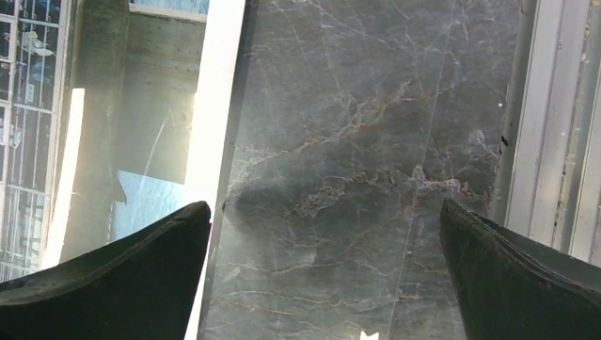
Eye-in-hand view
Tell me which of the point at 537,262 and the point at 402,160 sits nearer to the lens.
point at 537,262
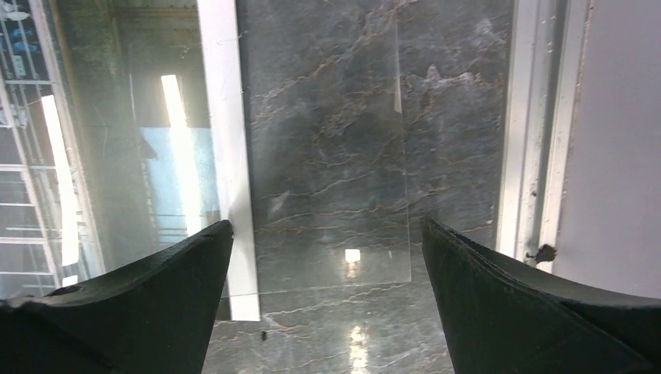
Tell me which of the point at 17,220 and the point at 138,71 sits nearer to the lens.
point at 138,71
